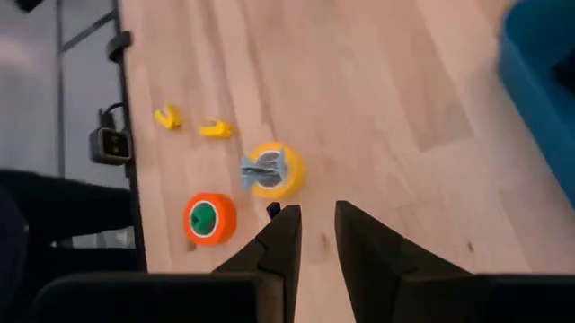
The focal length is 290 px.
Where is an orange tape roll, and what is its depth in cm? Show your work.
Pixel: (210, 218)
Opposite edges: (183, 219), (235, 219)
Apparent size = 235 - 183 = 52 px
Real size ≈ 6.3 cm
Depth = focal length × real size / apparent size = 290 × 6.3 / 52 = 35.1 cm
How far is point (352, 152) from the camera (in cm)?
30.0
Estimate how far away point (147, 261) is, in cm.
39.2
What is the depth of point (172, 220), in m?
0.39
